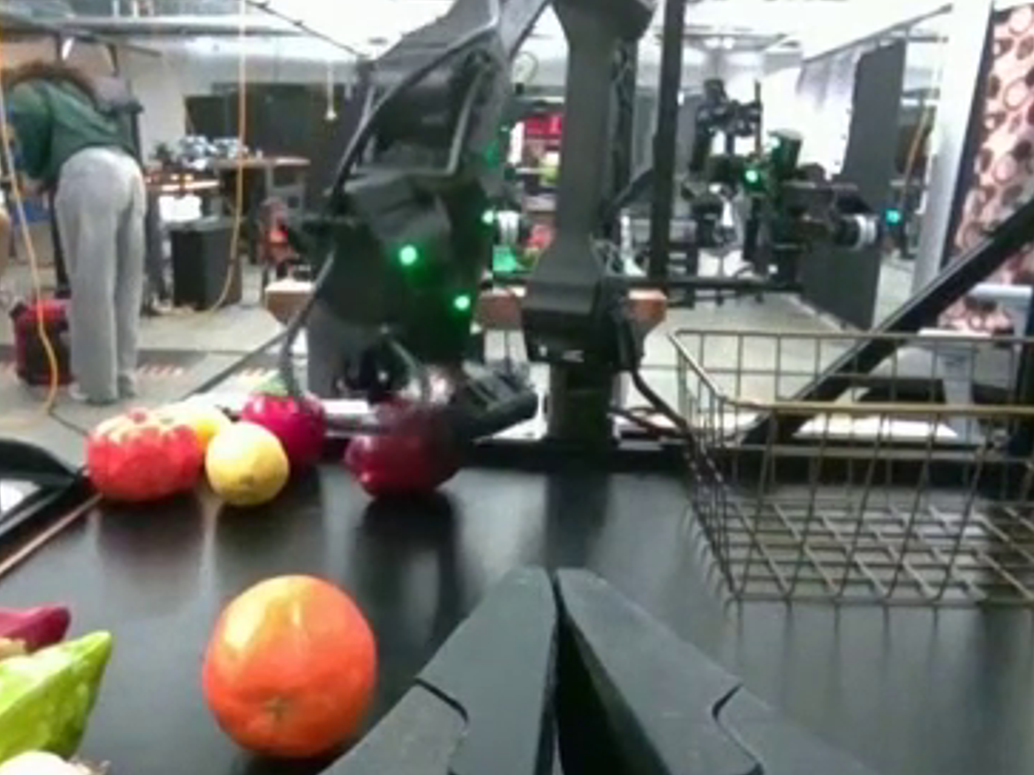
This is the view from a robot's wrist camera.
[request] If the column index for the green pepper seen at (9, 713) were accidentally copied from the yellow fruit seen at (246, 457), would it be too small or too large, with columns numbered left to right?
[reply] too large
[request] A mislabeled point sits on the yellow fruit seen at (246, 457) although it was supposed to mark the green pepper seen at (9, 713). Is the mistake an offset to the right or left?
[reply] right
[request] Would the green pepper seen at (9, 713) need a longer hook than the yellow fruit seen at (246, 457) to pull it in to the camera?
[reply] no
